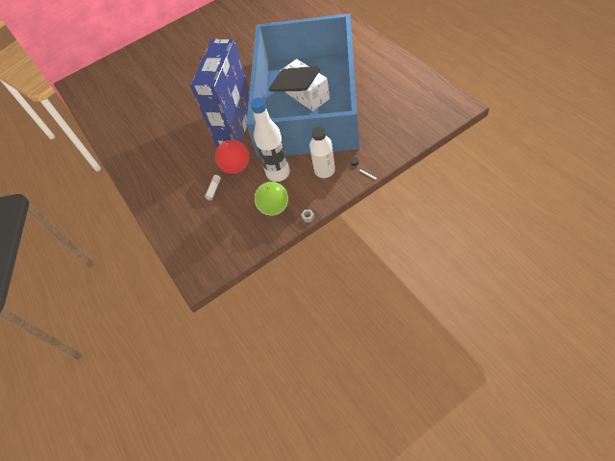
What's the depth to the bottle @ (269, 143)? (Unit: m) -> About 1.06 m.
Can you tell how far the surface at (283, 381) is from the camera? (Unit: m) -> Looks like 1.60 m.
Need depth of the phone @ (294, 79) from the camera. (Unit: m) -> Approximately 1.20 m.
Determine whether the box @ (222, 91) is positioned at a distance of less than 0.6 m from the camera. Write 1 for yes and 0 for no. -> 0
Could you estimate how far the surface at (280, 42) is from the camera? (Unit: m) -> About 1.36 m from the camera.
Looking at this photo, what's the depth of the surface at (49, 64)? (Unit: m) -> I'd say 1.46 m.
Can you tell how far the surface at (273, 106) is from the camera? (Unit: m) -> Looks like 1.32 m.
